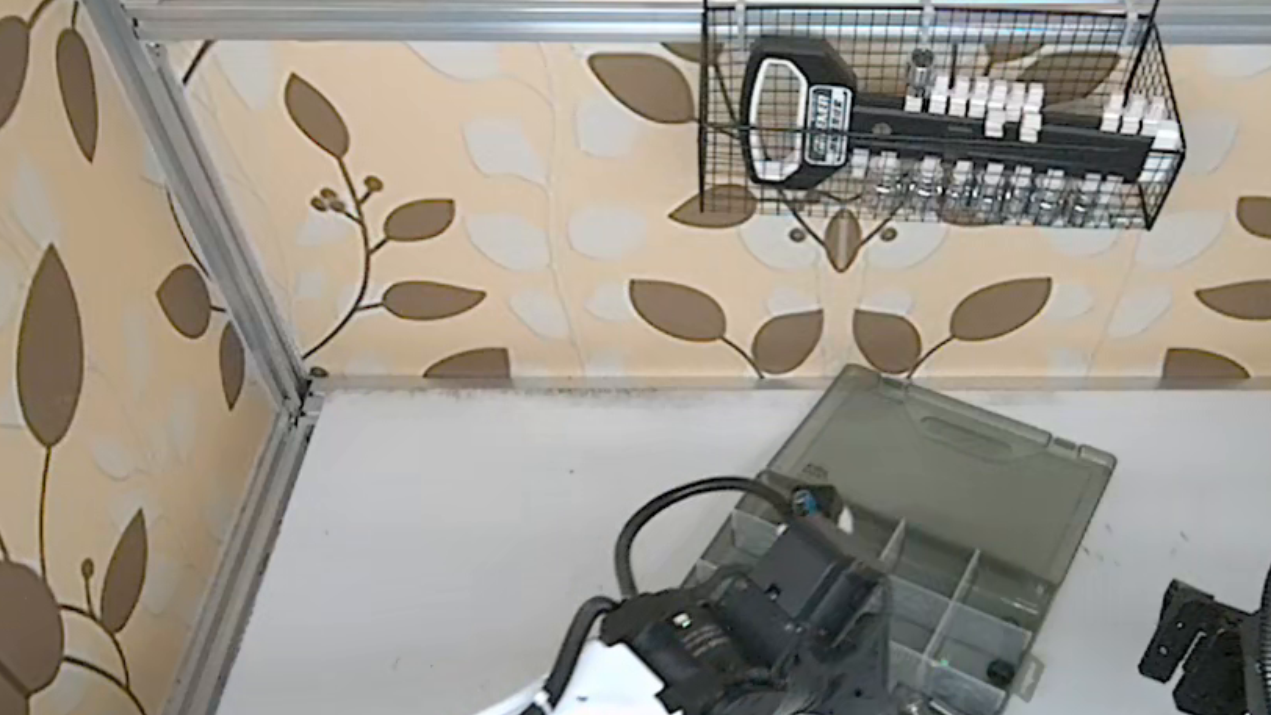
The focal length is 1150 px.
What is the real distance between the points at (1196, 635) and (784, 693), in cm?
27.1
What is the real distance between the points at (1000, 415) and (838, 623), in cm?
62.6
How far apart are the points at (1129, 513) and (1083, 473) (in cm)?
6.5
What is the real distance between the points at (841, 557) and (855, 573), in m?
0.02
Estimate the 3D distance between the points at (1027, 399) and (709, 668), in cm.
73.9
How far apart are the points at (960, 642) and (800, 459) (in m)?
0.25
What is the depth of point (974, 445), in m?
1.18
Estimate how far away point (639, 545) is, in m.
0.73
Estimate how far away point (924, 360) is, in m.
1.25
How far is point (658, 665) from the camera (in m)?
0.56
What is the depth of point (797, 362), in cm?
125.6
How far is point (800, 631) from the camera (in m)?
0.60
